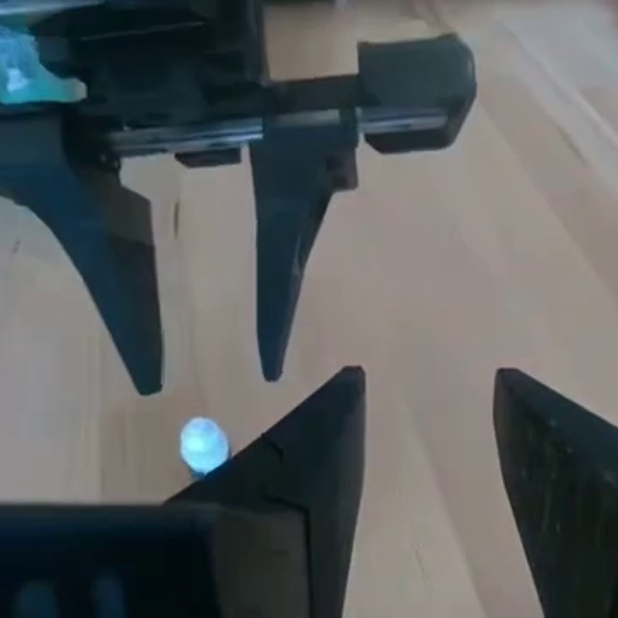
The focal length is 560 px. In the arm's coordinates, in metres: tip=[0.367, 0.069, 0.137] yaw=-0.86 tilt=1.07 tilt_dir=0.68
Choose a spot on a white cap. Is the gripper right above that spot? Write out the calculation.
White cap: pixel (205, 445)
Spot straight below the gripper: (387, 595)
Offset right in the picture ≈ -0.074 m
Offset up in the picture ≈ 0.045 m
Picture right, in the arm's axes = (cos(yaw), sin(yaw)) = (cos(-0.86), sin(-0.86)) = (0.652, -0.758)
Picture up, in the arm's axes = (-sin(yaw), cos(yaw)) = (0.758, 0.652)
Move = offset right · picture right + offset up · picture up = -0.074 · (0.652, -0.758) + 0.045 · (0.758, 0.652) = (-0.014, 0.085) m
Target = tip + move = (0.367, 0.069) + (-0.014, 0.085) = (0.353, 0.154) m
Distance to move = √((-0.014)² + 0.085²) = 0.086 m
Lined up (within 0.02 m)? 0.086 ≥ 0.02, so no
